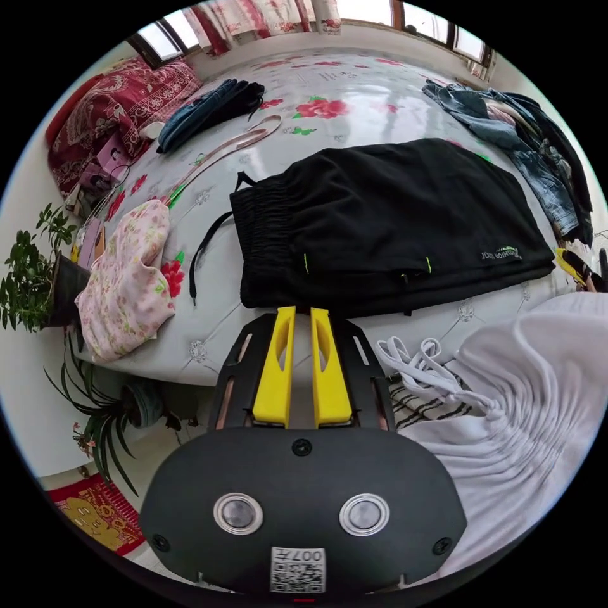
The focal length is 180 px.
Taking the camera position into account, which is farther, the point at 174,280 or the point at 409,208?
the point at 174,280

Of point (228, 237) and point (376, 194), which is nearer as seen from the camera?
point (376, 194)

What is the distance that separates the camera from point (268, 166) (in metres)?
0.279

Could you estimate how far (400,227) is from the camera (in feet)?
0.691

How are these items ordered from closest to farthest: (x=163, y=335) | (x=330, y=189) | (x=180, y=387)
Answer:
(x=330, y=189) → (x=163, y=335) → (x=180, y=387)

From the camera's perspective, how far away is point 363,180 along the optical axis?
202mm

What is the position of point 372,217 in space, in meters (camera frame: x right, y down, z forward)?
(0.085, -0.121, 0.204)

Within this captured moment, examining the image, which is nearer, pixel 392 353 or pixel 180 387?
pixel 392 353

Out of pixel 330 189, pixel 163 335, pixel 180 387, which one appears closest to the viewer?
pixel 330 189

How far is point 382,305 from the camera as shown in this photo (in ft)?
0.697

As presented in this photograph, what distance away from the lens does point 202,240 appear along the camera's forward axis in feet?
0.915

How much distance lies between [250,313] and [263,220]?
0.131m

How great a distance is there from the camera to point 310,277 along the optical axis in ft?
0.672

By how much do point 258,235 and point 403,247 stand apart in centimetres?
19.3

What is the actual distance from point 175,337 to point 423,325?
406 millimetres

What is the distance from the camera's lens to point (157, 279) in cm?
24.4

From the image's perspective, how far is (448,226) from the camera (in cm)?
20.3

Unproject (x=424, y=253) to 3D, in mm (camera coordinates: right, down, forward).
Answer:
(163, -78, 207)

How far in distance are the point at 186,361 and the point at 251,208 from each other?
0.271 m

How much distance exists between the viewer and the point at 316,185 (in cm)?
20.3

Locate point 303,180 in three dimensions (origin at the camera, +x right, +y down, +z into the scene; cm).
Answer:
(-0.5, -18.0, 20.8)

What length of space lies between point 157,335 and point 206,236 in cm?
21.3

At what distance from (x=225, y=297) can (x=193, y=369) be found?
0.457ft
